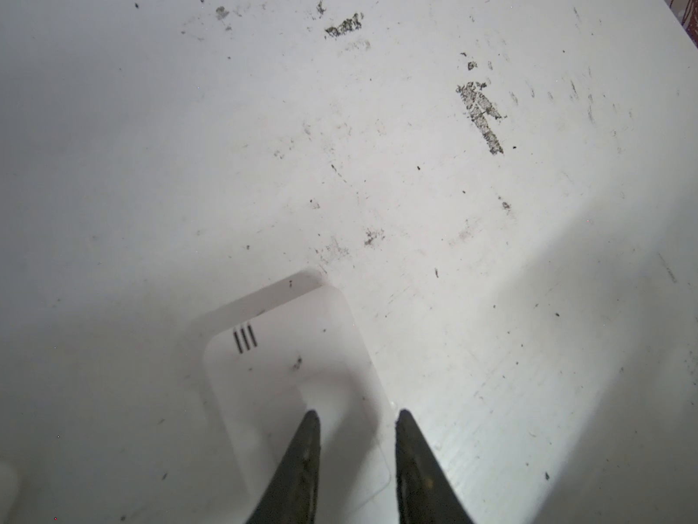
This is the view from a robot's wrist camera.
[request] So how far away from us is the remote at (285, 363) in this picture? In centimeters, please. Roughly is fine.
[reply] I'd estimate 11 cm.
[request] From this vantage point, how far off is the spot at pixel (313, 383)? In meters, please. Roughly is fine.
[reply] Roughly 0.11 m.
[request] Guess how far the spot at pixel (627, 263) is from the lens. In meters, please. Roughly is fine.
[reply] It's 0.18 m away.
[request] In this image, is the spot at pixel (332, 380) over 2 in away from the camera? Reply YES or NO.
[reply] YES
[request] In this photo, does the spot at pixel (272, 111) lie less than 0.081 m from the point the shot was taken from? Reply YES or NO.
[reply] NO
